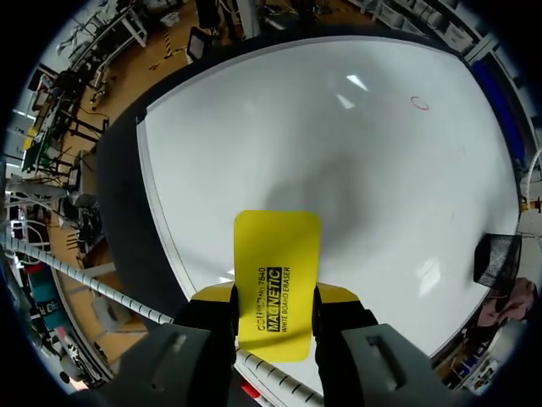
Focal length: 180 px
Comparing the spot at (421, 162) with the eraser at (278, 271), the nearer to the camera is the eraser at (278, 271).
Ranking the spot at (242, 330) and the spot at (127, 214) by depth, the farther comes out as the spot at (127, 214).
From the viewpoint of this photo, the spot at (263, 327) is 8.5cm away.
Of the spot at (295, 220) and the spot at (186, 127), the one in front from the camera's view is the spot at (295, 220).
